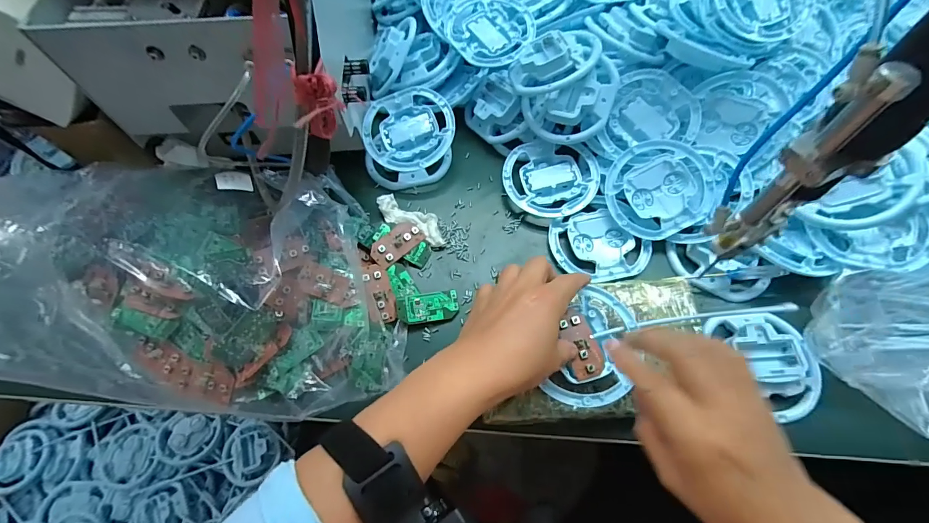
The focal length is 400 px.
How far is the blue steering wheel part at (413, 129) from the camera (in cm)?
47.1
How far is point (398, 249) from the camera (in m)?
0.420
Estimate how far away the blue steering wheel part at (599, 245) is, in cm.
42.9
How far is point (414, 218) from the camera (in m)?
0.442
